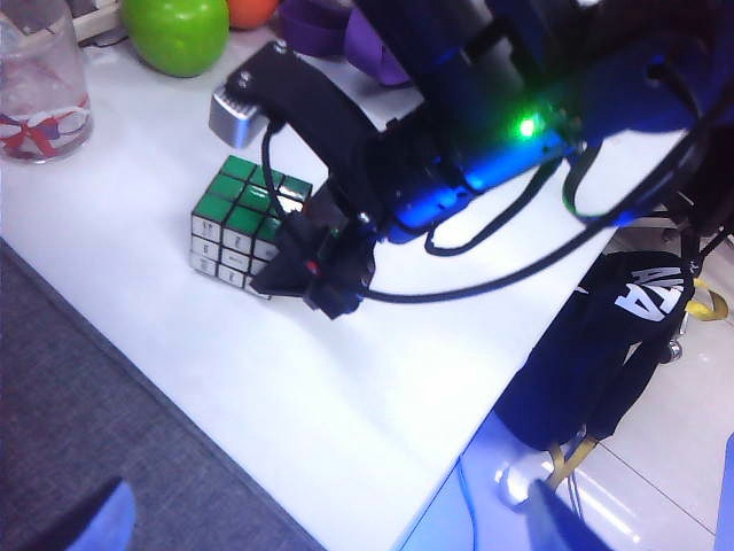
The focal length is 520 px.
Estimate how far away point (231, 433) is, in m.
0.30
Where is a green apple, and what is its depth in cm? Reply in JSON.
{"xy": [179, 35], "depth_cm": 39.4}
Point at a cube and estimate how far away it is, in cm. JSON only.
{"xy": [235, 224], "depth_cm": 30.5}
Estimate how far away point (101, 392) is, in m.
0.28
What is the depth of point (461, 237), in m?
0.42
